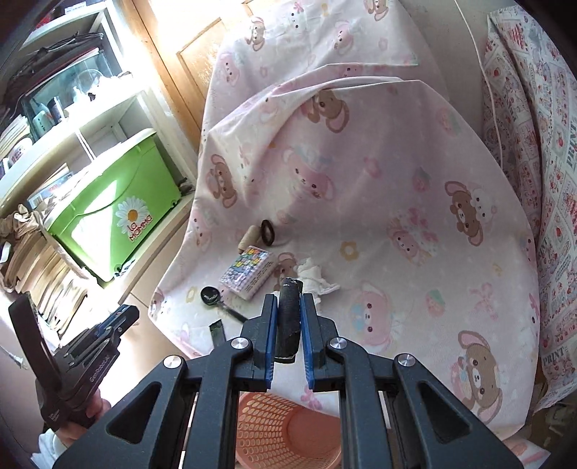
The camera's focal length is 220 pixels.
Q1. Which is the more faraway one, the black spoon near (216, 299) or the pink plastic basket near (285, 433)?
A1. the pink plastic basket

Q2. Let me check the distance from the black spoon near (216, 299) to the pink plastic basket near (285, 433).
A2. about 47.6 cm

Q3. The spot at (336, 88) or the spot at (461, 207): which one is nearer the camera?
A3. the spot at (336, 88)

Q4. Check if the spot at (331, 109) is closer to camera than the spot at (238, 194). Yes or no?
A4. yes

Q5. Compute the depth of the spot at (305, 230) in camera coordinates.
A5. about 33.5 cm

